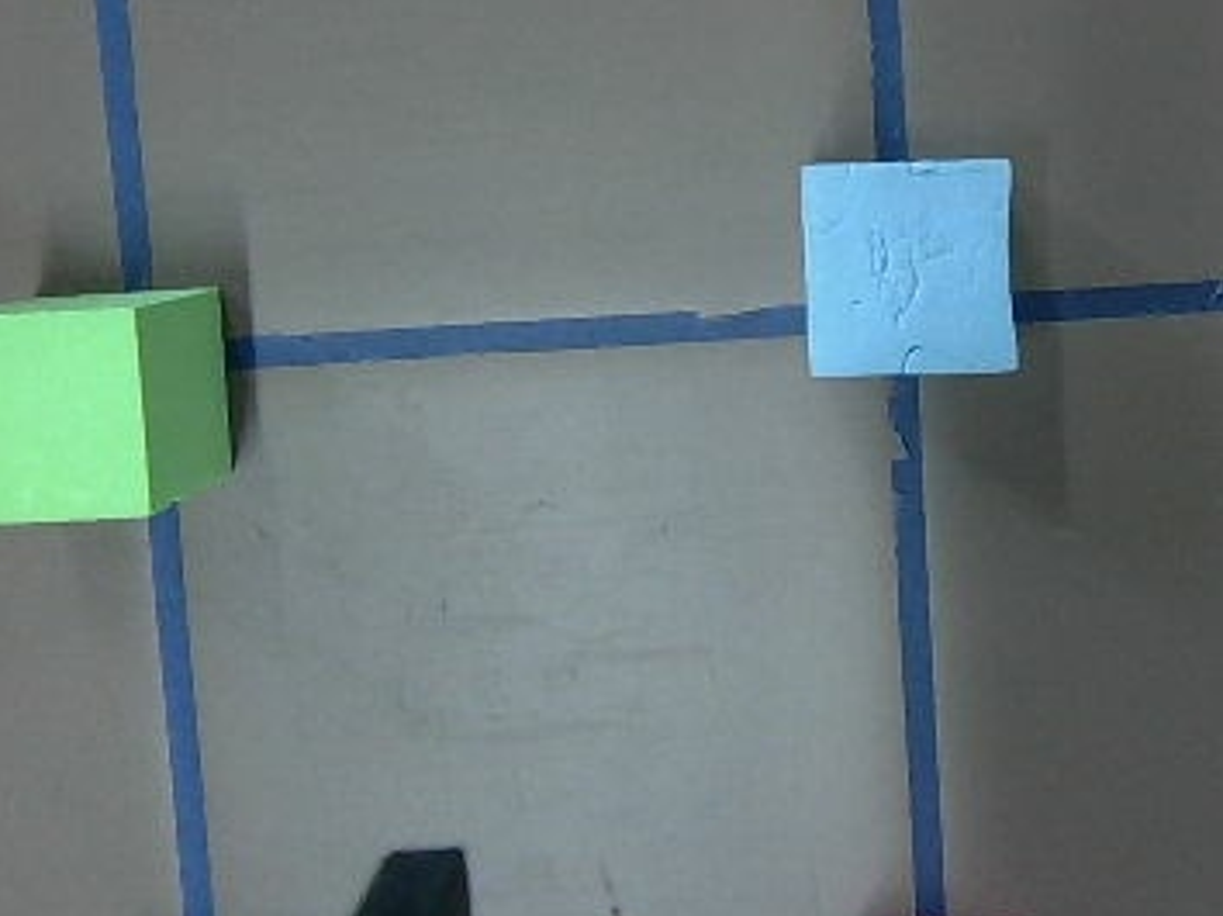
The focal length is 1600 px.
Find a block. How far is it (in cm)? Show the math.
Pixel: (74, 406)
Edges: (72, 299), (86, 517)
Size in the image = √((86 − 72)² + (517 − 299)²) = 218 px
Physical size ≈ 6.1 cm
Depth = focal length × physical size / size in the image = 1600 × 6.1 / 218 = 44.8 cm
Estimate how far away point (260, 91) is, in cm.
50.2
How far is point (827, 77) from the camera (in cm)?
49.9
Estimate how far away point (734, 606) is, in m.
0.513
